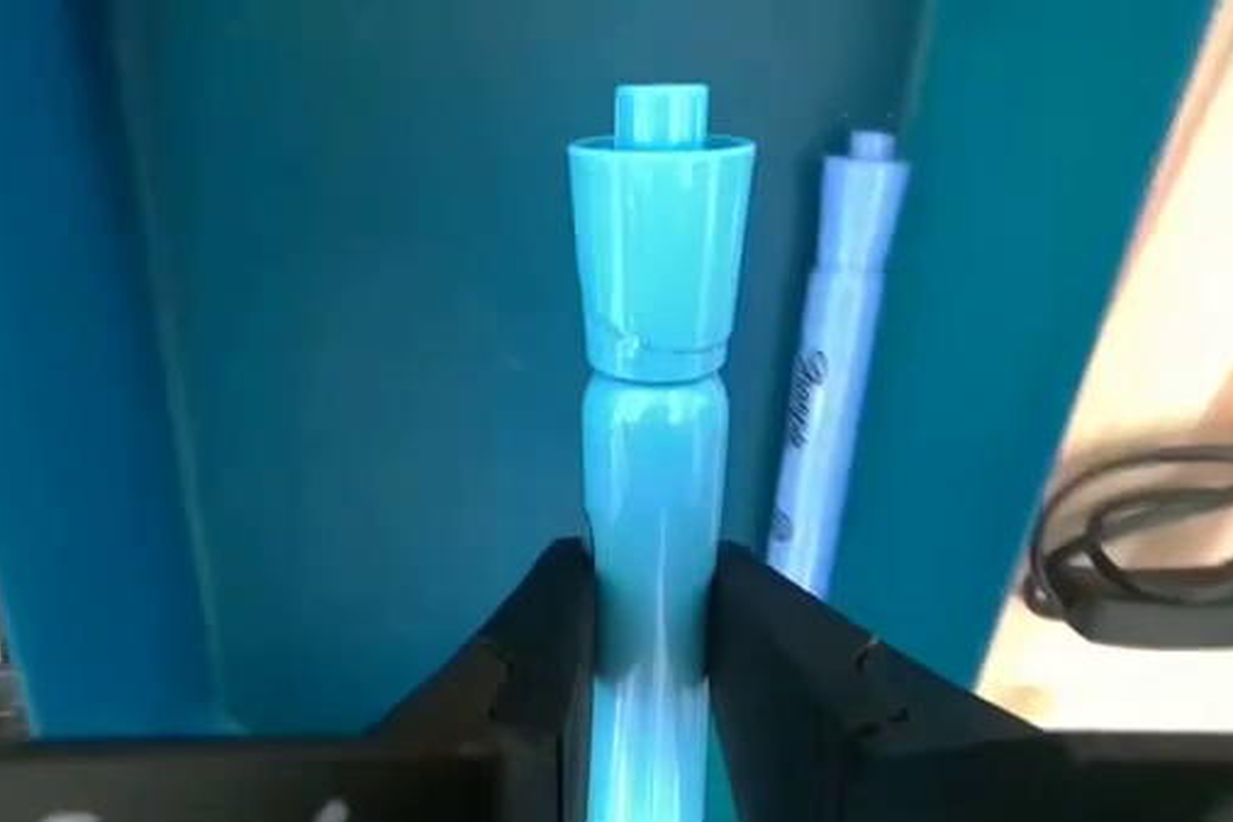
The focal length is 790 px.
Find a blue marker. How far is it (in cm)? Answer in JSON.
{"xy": [863, 179], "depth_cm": 17.1}
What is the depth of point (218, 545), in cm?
20.4
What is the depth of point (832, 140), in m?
0.180
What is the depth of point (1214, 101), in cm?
18.8
